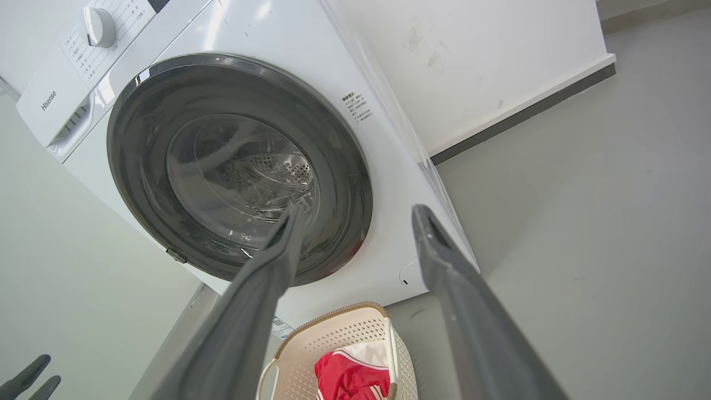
The spot at column 607, row 302 appears at a camera distance of 18 inches.
The distance from the camera to the spot at column 386, row 22 is 34 inches.
The actual distance between the spot at column 49, row 163 and the spot at column 157, row 319 is close to 31 inches.
The spot at column 642, row 284 has a depth from the camera of 18 inches.
Of the spot at column 335, row 37 and the spot at column 157, row 319, the shallower in depth is the spot at column 335, row 37.
